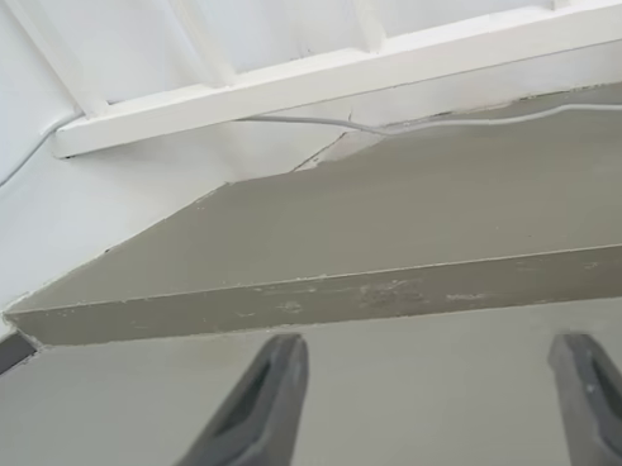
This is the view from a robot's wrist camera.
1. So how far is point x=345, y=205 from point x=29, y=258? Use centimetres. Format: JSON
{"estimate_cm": 45.2}
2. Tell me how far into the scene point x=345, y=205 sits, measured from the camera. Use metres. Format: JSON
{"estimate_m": 0.813}
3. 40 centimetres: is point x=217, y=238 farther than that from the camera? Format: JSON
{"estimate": true}
